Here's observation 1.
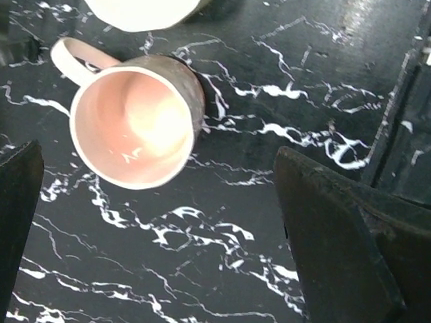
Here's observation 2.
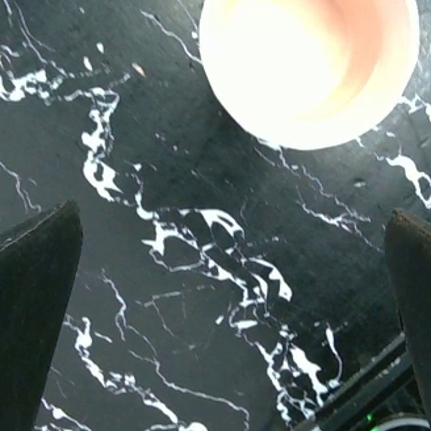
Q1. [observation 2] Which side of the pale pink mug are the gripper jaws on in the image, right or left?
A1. left

